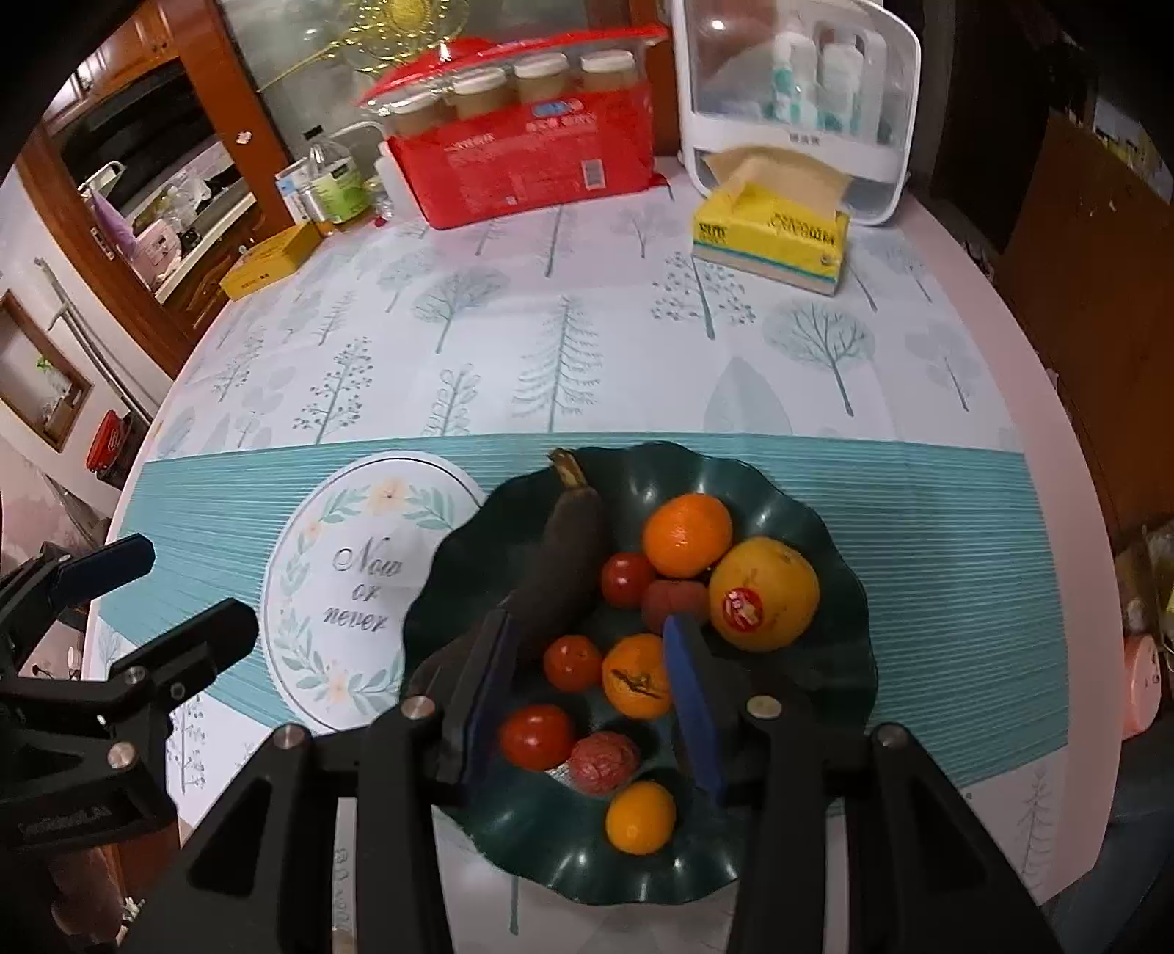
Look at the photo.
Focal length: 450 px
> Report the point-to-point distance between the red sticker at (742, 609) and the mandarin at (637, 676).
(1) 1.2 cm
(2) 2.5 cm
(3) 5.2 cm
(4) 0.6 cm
3
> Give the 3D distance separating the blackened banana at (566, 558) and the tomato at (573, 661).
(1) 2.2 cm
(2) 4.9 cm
2
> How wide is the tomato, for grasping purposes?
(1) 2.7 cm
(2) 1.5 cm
1
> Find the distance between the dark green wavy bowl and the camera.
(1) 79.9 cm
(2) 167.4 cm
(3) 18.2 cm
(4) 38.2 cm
3
